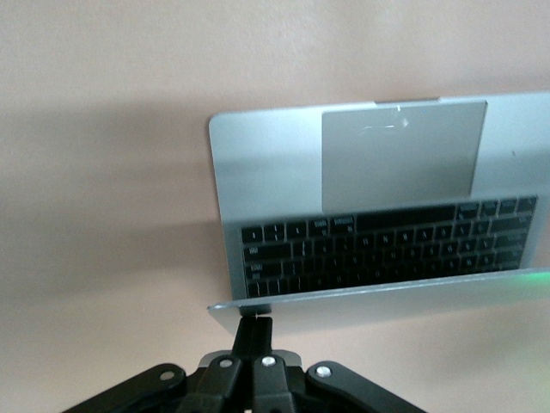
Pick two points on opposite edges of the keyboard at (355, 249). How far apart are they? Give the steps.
True span ≈ 27.7 cm
Edge pixels: (243, 261), (528, 231)
Apparent span = √((528 − 243)² + (261 − 231)²) = 287 px
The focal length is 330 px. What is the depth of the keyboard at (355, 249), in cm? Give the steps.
Distance = focal length × true span ÷ apparent span = 330 × 27.7 ÷ 287 = 31.9 cm
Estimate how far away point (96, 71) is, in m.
0.225
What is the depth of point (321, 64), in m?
0.242
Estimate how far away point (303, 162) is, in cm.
26.5
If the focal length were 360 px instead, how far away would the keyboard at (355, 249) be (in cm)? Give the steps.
Distance = focal length × true span ÷ apparent span = 360 × 27.7 ÷ 287 = 34.7 cm
